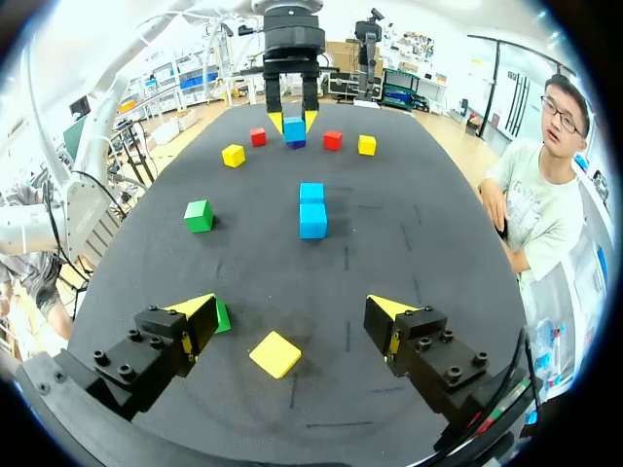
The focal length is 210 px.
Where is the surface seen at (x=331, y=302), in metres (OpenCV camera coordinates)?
(0.033, 0.075, 0.194)

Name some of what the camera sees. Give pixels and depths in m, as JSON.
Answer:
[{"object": "yellow cube", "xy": [274, 353], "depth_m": 0.136}]

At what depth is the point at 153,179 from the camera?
52.75 inches

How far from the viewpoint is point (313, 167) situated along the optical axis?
0.35 meters

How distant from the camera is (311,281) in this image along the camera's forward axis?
210 mm

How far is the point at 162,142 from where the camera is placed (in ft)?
7.35

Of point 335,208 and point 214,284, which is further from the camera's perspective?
point 335,208

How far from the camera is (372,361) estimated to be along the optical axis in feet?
0.49

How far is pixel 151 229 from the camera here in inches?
10.48

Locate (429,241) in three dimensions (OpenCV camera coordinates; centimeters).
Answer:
(17.7, 2.0, 23.6)

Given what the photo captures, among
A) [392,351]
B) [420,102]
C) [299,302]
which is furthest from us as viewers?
[420,102]

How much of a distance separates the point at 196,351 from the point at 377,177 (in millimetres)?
344

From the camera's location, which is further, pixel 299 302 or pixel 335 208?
pixel 335 208

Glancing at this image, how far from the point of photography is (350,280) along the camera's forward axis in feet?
0.69

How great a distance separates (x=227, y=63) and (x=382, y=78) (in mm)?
2699

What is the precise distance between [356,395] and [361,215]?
0.22 metres

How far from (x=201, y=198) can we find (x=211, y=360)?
242mm

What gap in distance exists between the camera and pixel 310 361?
15.6 centimetres
